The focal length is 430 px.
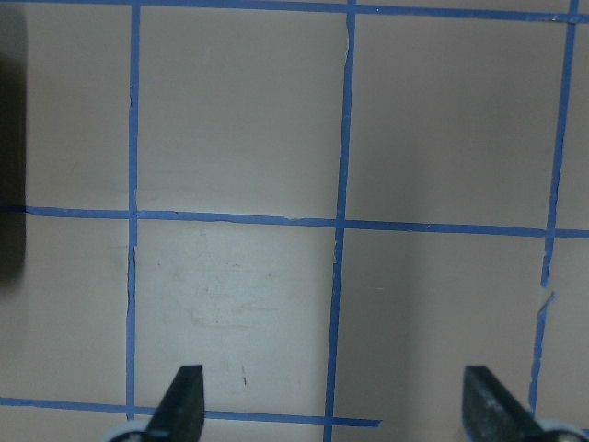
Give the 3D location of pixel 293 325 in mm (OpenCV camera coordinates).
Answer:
(-11, 124, 507)

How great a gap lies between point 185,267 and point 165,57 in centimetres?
23.5

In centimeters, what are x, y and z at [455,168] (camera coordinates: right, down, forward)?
(17.1, -5.8, 48.1)

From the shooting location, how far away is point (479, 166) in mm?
480

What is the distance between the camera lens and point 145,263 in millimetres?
501

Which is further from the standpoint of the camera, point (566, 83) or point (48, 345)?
point (48, 345)

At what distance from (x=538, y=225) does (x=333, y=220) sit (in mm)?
233

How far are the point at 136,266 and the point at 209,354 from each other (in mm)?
135

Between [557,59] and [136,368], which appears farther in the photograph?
[136,368]

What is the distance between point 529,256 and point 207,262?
370 mm

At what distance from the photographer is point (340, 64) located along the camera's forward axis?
1.532 feet

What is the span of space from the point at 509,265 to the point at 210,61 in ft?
1.335

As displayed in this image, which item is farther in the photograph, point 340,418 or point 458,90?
point 340,418

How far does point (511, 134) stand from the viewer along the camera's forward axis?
47.4 cm

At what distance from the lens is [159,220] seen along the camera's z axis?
0.495 metres

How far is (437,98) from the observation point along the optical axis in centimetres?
47.0

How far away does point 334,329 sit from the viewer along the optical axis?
50.7 centimetres

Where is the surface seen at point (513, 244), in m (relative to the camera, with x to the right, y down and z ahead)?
(0.240, 0.028, 0.490)

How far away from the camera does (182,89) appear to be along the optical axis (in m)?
0.474

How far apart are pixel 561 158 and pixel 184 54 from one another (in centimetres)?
43.1

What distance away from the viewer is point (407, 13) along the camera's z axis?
45.9 centimetres
